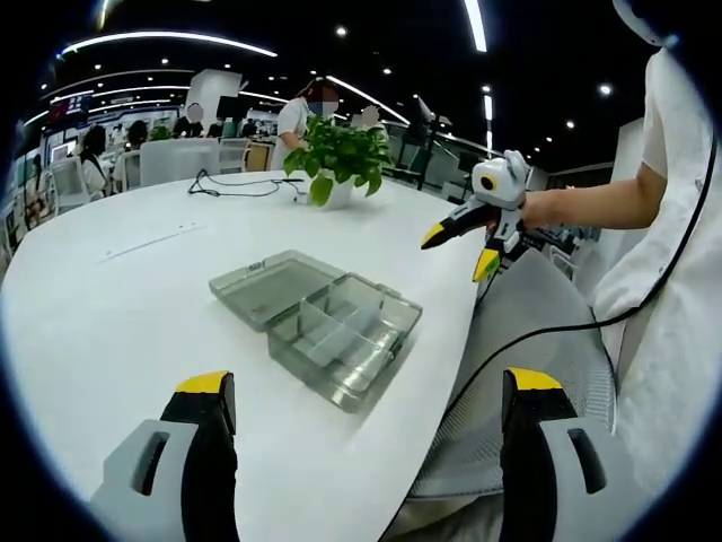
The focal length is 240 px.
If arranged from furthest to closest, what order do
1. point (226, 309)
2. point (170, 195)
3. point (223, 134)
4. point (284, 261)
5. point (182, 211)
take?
point (223, 134), point (170, 195), point (182, 211), point (284, 261), point (226, 309)

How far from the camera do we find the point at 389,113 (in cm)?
467.1

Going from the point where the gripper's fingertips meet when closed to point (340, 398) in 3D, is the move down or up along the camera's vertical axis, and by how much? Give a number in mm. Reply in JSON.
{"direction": "down", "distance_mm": 65}

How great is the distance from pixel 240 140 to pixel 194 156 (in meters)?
1.935

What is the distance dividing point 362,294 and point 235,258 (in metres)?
0.237

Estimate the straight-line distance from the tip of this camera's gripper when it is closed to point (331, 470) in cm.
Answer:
11.2

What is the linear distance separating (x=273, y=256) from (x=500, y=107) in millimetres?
5004

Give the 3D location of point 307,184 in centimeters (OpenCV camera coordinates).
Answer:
(-26.6, -38.8, 101.1)

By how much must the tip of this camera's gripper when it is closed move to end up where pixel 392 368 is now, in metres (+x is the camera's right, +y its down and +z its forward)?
(0.027, 0.056, 0.143)

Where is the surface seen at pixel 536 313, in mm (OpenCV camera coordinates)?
(229, 58, 256)

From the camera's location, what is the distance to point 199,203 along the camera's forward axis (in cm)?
55.9

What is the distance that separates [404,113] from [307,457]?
5891mm

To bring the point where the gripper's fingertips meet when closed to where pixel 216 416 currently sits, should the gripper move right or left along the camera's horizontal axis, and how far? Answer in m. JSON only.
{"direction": "left", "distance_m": 0.057}

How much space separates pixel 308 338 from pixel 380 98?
5655 mm

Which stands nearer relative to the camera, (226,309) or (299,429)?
(299,429)

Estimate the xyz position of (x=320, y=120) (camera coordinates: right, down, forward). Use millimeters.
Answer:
(-146, -487, 654)

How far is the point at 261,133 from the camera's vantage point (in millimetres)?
4028

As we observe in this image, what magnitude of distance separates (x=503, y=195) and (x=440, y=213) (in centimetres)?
93.1

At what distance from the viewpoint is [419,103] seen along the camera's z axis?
165.1 centimetres

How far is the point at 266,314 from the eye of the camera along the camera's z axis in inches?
9.65

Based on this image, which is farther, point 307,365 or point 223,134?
point 223,134

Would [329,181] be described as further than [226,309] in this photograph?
Yes

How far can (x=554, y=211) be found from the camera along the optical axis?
28.4cm

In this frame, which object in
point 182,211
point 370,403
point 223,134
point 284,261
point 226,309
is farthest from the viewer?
point 223,134

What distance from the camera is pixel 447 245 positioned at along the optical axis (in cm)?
72.0

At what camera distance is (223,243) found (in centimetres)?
40.7

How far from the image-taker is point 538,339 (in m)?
0.215
